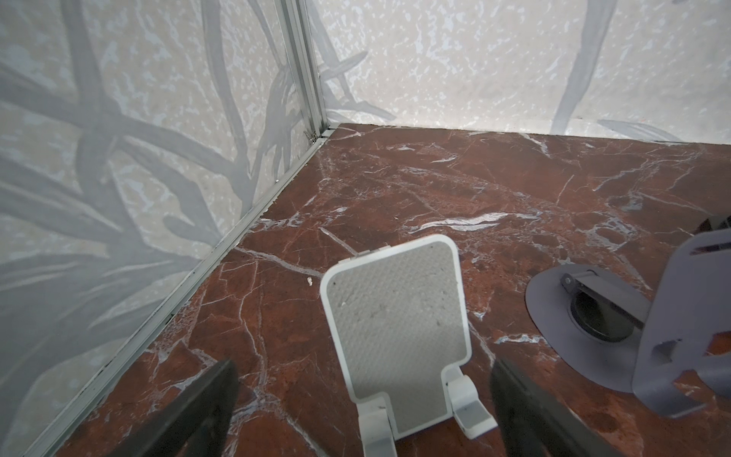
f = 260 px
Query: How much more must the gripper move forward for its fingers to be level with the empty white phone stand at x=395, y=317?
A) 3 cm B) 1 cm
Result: A
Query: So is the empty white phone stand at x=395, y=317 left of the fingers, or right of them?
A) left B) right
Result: B
